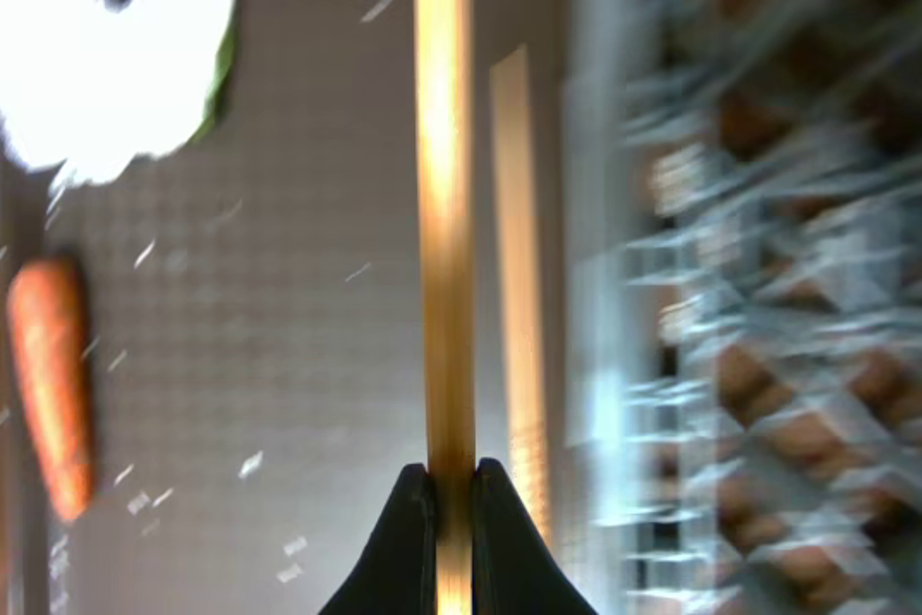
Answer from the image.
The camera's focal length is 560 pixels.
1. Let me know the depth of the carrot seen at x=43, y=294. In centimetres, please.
28.1 centimetres
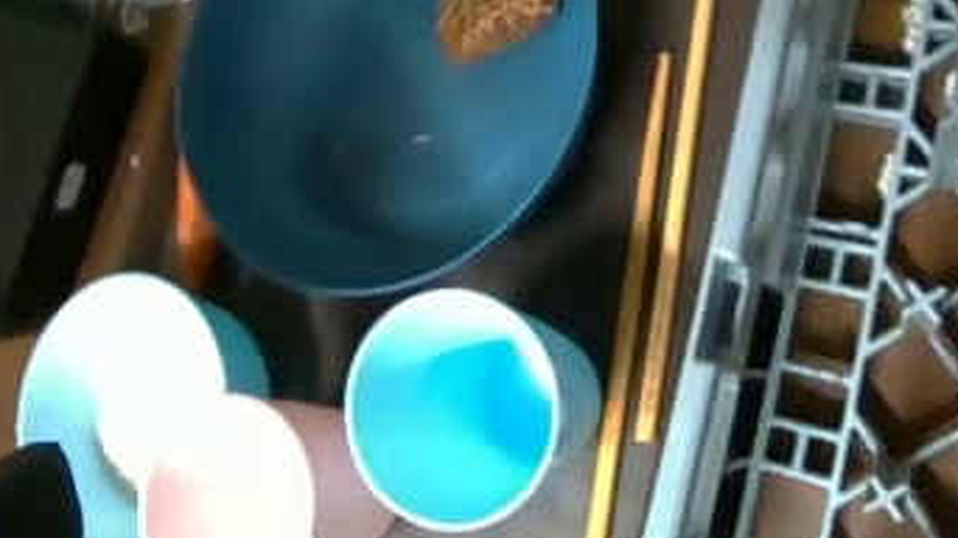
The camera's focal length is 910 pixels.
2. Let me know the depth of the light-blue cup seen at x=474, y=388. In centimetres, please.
35.1 centimetres
